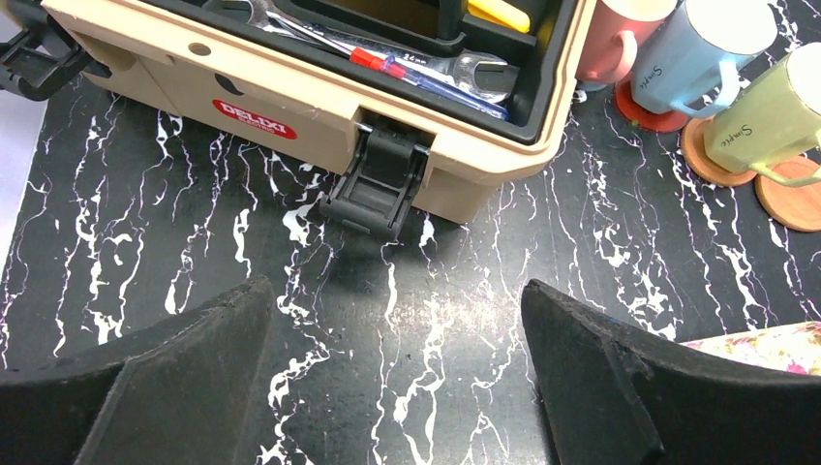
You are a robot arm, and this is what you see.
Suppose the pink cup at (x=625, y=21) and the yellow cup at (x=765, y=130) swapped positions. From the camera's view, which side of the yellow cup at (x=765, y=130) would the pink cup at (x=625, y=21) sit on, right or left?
right
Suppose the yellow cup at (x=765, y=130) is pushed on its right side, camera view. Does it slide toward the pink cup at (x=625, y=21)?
yes
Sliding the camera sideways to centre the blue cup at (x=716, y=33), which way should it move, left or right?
right
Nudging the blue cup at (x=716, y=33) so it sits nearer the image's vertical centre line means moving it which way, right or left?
left
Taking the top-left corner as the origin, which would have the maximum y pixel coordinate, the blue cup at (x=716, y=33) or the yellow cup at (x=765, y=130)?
the yellow cup
